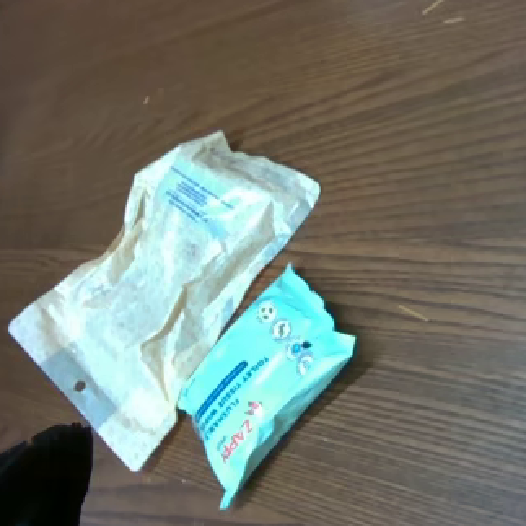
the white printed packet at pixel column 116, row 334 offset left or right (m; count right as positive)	-0.17
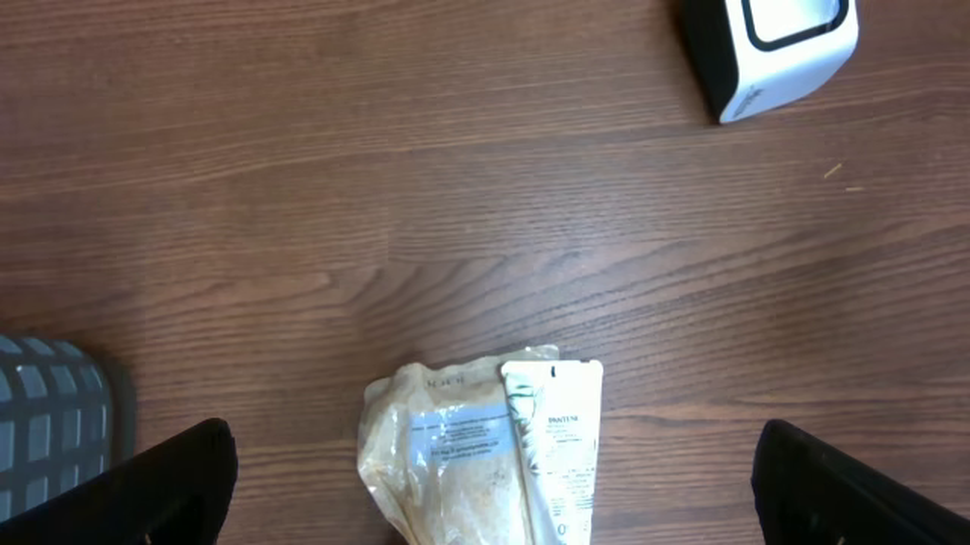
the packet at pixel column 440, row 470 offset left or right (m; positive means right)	-0.03
